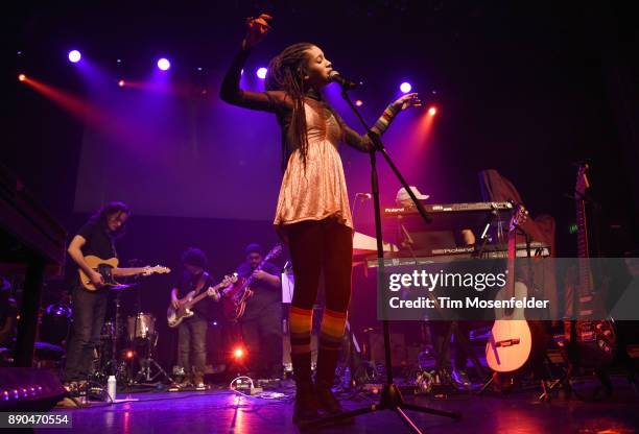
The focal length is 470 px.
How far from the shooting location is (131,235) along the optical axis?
306 inches

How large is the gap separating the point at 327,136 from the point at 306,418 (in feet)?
4.68

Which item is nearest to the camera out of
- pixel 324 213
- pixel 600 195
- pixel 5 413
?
pixel 5 413

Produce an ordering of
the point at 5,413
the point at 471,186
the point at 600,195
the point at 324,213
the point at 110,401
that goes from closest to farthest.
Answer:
the point at 5,413
the point at 324,213
the point at 110,401
the point at 600,195
the point at 471,186

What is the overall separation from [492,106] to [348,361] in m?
5.16

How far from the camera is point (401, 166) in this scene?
8.34m

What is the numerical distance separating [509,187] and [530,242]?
2317mm

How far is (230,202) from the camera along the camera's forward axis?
7.78 metres

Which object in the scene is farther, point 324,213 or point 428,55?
point 428,55

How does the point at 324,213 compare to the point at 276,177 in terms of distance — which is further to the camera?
the point at 276,177

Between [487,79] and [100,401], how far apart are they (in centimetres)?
686

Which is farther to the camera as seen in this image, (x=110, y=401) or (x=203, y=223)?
(x=203, y=223)

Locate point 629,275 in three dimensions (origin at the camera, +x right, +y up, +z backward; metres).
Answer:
(2.76, -0.53, -4.16)

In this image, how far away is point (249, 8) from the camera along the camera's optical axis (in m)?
6.46

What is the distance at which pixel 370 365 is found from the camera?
579 cm

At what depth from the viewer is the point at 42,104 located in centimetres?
704

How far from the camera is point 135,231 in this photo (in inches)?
306

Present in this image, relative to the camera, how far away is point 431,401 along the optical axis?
11.5 ft

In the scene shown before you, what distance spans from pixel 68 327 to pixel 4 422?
5187mm

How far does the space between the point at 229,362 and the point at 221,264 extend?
170 cm

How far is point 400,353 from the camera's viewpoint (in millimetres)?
6539

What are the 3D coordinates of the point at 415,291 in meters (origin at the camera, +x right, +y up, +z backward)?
(0.95, -0.74, -4.64)

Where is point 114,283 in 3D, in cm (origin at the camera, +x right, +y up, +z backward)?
(-213, -69, -484)
